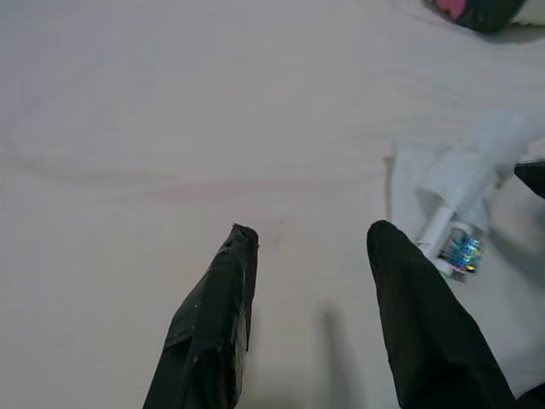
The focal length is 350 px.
Operator: Estimate the distance from the camera to the point at (319,375). Give it in cm.
Robot: 16.3 cm.
Operator: How far does the point at (329,301) lie from the point of view of this shot in cm?
Robot: 18.3 cm.
Operator: Checking: how far is the point at (321,389) from my camera right now in cm?
Robot: 15.9 cm.
Operator: Checking: how far is the point at (474,111) from my camera right now in cm?
Robot: 25.5 cm.
Operator: i need the depth for the point at (99,196)
Give it in cm.
Robot: 25.4 cm.
Operator: Please report the distance between the lens and the point at (224,63). Give it in cm.
Robot: 35.4 cm.
